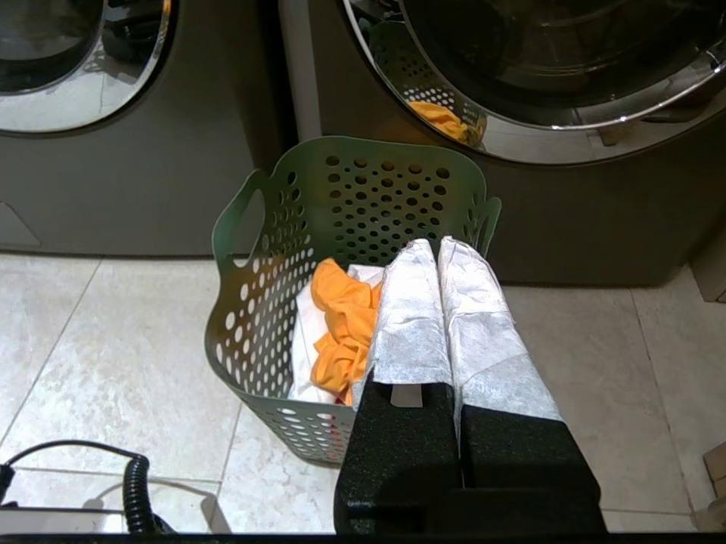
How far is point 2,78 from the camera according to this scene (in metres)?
0.67

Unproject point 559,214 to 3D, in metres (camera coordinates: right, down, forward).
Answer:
(0.298, -0.088, 0.721)

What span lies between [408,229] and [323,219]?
0.14 meters

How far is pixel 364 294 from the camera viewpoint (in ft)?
2.29

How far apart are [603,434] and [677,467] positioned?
0.11 meters

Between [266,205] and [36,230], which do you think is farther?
[36,230]

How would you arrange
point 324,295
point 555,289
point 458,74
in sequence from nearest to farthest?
point 458,74, point 324,295, point 555,289

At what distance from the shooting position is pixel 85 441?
0.73 meters

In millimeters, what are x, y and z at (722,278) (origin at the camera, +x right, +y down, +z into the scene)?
(632, 11, 811)

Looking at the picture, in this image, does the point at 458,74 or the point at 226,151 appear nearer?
the point at 458,74

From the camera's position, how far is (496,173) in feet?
2.21

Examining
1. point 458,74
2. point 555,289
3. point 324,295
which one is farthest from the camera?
point 555,289

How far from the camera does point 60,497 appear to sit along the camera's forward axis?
0.69 m

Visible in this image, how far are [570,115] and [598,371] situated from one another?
0.42 metres

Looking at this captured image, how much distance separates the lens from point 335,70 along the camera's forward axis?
602 mm

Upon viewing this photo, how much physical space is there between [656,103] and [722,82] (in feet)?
0.23

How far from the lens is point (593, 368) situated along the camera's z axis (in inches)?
30.74

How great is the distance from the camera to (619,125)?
58.6cm

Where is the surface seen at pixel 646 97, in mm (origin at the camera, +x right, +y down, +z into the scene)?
(345, -213, 567)

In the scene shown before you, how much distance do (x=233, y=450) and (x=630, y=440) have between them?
592 millimetres

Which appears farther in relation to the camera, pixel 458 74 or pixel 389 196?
pixel 389 196

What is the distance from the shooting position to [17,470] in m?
0.72

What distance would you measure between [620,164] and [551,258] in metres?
0.20
